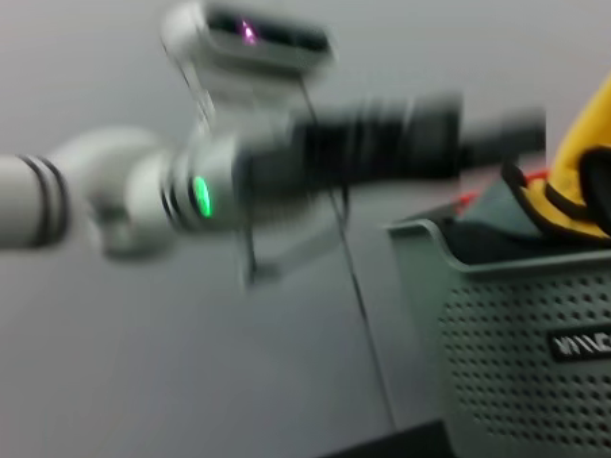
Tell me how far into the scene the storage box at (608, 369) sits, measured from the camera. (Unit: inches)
18.8 in
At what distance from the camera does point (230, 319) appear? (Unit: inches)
28.1 in
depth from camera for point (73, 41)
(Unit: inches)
26.9 in
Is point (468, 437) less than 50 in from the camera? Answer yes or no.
Yes
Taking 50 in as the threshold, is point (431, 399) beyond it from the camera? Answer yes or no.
No
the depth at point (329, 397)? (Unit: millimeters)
729 mm
